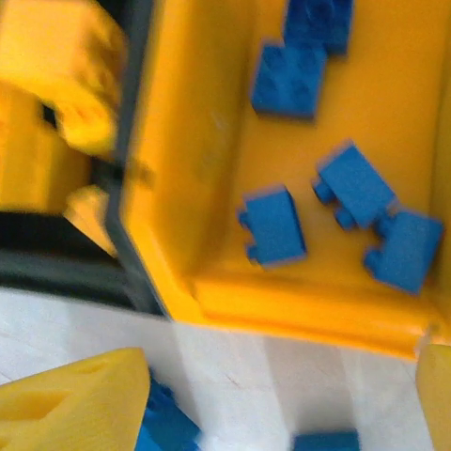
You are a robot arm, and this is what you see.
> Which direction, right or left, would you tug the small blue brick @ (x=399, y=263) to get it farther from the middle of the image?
Right.
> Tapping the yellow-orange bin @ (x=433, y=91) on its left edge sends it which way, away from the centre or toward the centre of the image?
Away from the centre.
